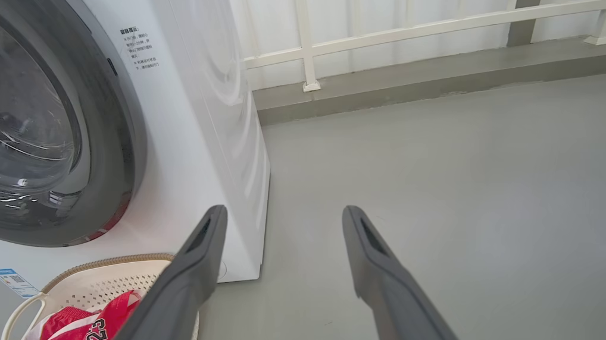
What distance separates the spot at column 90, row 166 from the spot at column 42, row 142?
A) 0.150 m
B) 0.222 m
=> A
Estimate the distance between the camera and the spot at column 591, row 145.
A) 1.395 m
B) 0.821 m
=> B
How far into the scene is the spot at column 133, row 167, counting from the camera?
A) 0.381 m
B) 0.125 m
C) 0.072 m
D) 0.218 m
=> A
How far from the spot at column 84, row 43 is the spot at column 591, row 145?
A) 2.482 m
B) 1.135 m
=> B
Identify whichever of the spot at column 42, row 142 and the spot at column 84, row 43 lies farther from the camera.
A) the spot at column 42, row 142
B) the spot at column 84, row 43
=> A
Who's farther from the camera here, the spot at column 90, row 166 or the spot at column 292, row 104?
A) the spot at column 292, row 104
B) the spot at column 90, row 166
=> A
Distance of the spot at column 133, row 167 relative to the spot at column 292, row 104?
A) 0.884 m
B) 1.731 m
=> A
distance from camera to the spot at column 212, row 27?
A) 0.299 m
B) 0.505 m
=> B
